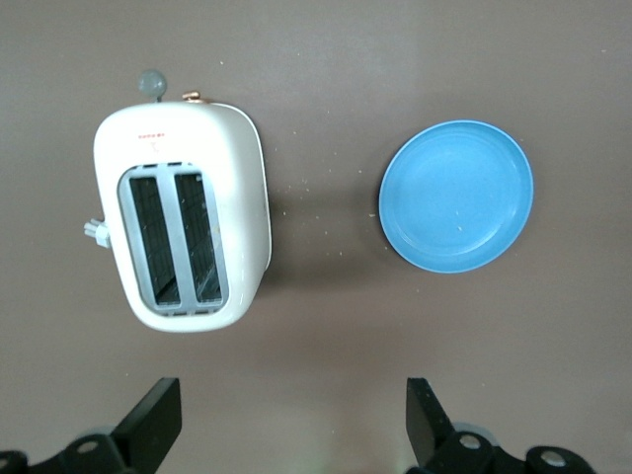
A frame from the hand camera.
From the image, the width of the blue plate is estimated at 19.7cm.
